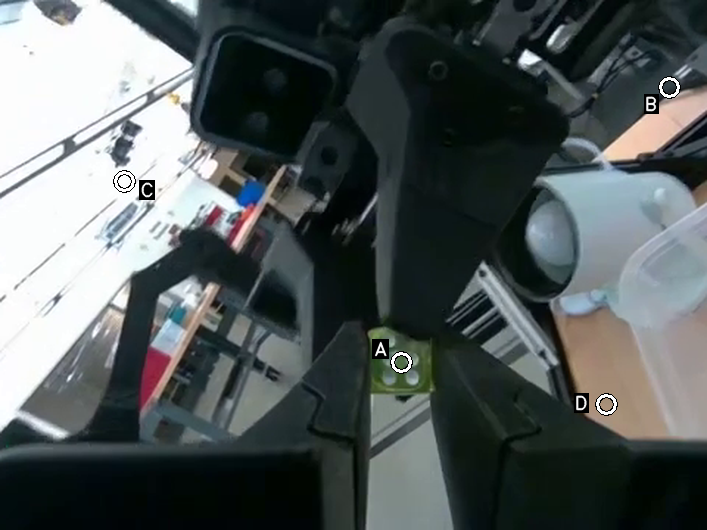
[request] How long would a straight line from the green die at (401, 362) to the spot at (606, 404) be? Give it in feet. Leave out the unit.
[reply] 1.4
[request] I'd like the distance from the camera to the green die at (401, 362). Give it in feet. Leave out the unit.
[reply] 0.3
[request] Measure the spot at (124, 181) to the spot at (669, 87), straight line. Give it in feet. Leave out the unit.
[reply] 18.4
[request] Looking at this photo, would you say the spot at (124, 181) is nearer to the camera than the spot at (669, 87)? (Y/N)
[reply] N.
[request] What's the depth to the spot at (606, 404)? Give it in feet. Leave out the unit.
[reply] 1.5
